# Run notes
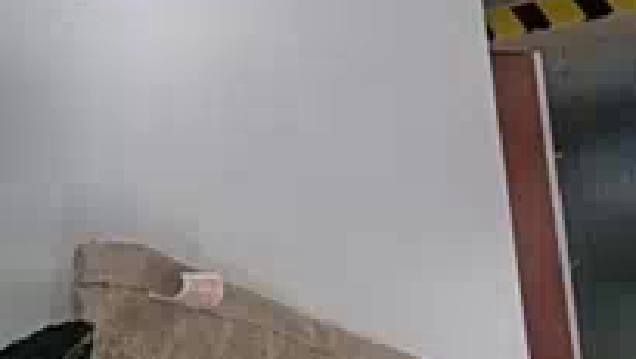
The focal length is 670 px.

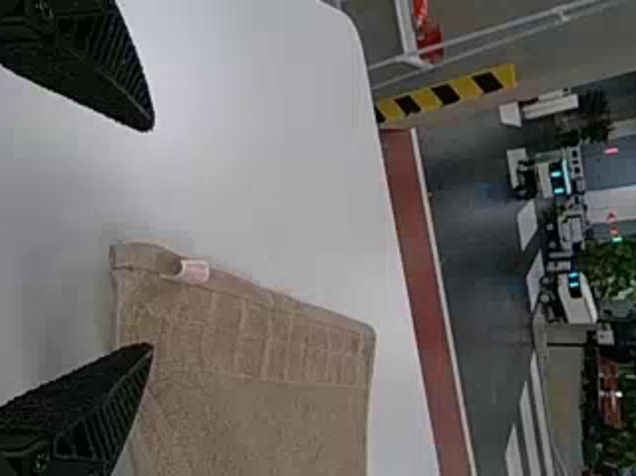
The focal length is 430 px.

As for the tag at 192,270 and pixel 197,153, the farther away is pixel 197,153.
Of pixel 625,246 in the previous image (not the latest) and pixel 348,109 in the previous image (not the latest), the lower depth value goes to pixel 348,109 in the previous image (not the latest).
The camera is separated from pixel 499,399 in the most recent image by 4105 mm.
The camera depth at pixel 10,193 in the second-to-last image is 238 mm.
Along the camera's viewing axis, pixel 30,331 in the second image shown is 212 mm out.
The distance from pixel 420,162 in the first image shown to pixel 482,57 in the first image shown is 144 mm.
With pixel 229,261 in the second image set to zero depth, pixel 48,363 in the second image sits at -109 mm.
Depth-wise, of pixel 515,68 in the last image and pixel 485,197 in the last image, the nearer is pixel 515,68 in the last image.
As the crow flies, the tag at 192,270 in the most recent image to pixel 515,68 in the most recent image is 1959 mm.
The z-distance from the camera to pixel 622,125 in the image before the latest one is 4032 mm.
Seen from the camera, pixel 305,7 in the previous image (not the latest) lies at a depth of 372 mm.
